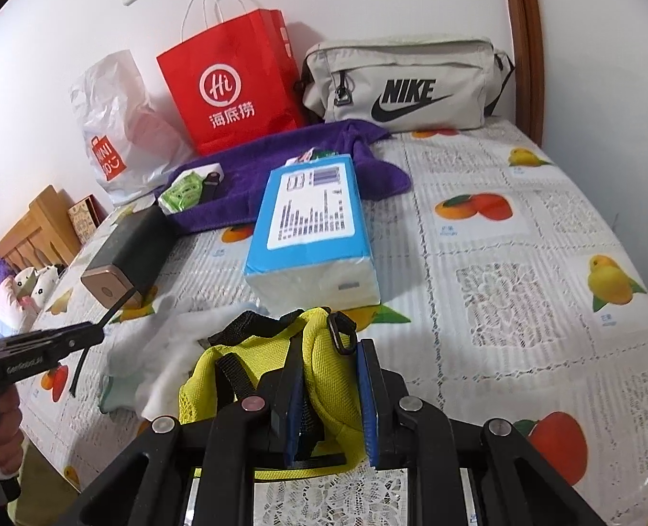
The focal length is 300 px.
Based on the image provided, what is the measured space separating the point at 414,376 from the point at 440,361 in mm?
20

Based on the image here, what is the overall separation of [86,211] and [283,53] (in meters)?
0.83

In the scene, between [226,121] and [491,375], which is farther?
[226,121]

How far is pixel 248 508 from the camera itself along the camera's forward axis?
4.2 centimetres

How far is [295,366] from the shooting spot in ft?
0.30

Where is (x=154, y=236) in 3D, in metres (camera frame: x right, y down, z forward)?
(-0.212, -0.034, 0.323)

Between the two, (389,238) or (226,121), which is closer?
(389,238)

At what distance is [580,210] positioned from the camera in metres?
0.24

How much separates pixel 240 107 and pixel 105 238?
1.214 feet

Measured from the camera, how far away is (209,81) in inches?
17.26

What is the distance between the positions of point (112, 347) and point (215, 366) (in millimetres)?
237

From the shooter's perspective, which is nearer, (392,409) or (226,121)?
(392,409)

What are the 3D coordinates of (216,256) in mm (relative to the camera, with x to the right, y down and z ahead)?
(-122, -8, 321)

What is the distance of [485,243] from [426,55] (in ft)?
1.18

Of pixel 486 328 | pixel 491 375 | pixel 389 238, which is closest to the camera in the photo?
pixel 491 375

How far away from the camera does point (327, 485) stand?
133 mm

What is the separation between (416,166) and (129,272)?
376 mm

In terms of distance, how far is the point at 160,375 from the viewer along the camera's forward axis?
18.6 centimetres

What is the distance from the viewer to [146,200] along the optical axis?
53.7cm

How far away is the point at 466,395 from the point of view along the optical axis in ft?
0.50

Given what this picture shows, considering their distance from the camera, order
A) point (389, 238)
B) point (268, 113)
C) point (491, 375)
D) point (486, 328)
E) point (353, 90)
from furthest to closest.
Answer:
point (268, 113) > point (353, 90) > point (389, 238) > point (486, 328) > point (491, 375)

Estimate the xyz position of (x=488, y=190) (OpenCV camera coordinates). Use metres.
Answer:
(0.190, -0.086, 0.295)

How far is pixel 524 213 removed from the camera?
0.26 m
